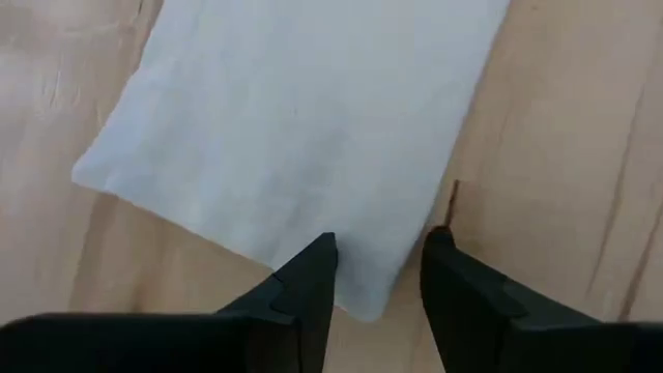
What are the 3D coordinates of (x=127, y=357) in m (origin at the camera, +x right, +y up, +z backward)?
(-0.023, -0.018, -0.036)

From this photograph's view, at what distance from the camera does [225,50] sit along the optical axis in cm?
11.4

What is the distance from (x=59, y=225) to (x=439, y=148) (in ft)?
0.471

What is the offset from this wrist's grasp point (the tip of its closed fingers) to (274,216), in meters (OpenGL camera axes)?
(-0.030, 0.011, -0.001)

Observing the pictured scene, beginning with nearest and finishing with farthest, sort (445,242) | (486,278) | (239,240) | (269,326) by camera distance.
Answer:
(269,326), (486,278), (445,242), (239,240)

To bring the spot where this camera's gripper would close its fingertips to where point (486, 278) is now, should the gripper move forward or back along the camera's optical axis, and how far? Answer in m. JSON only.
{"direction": "back", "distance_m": 0.038}

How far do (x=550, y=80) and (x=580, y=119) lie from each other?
0.043 feet

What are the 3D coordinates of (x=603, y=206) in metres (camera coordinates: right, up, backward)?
(0.070, -0.004, -0.086)

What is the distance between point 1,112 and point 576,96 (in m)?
0.205

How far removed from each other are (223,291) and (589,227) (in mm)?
111

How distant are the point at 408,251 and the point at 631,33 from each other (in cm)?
7.9

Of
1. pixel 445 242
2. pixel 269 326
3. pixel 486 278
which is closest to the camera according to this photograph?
pixel 269 326

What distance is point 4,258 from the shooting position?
0.136 m

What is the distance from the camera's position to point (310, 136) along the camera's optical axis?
10.7 cm

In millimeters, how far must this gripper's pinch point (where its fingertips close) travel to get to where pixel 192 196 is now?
63

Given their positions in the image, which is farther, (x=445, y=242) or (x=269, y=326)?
(x=445, y=242)

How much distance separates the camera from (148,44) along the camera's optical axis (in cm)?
11.9

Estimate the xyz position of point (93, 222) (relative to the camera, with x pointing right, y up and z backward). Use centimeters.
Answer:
(-9.1, -1.2, -12.5)

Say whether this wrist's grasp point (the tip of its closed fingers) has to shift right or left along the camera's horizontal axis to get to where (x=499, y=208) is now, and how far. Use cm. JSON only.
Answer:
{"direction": "right", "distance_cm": 3.6}

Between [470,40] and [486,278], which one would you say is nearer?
[486,278]

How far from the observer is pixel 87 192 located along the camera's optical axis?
126mm

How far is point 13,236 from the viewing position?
0.134 m

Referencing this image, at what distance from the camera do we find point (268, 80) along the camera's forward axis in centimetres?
11.0

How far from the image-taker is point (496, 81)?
0.093 meters

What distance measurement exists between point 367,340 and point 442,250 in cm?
3.9

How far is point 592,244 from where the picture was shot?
3.43 inches

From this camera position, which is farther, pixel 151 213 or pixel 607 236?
pixel 151 213
